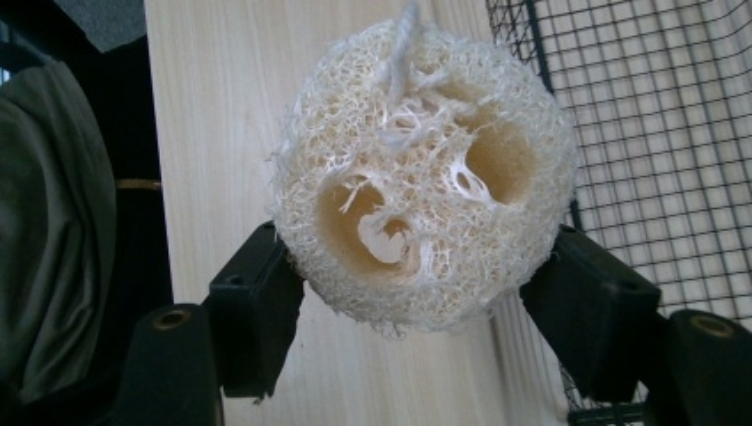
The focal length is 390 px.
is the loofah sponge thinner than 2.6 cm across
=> nope
